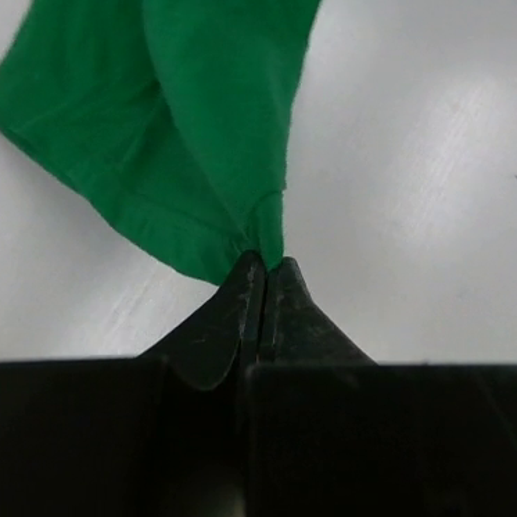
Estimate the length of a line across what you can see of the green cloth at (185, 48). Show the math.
Physical span: about 19.8 cm
Edges: (28, 13), (300, 74)
Span in pixels = sqrt((300 - 28)^2 + (74 - 13)^2) = 279 px
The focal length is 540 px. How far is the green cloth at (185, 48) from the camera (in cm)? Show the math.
Depth = focal length * physical span / span in pixels = 540 * 19.8 / 279 = 38.3 cm
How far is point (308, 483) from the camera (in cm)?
3.0
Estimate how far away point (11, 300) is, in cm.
36.9
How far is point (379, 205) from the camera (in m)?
0.410
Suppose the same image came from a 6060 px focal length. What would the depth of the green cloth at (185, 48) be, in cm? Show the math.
Depth = focal length * physical span / span in pixels = 6060 * 19.8 / 279 = 430.1 cm
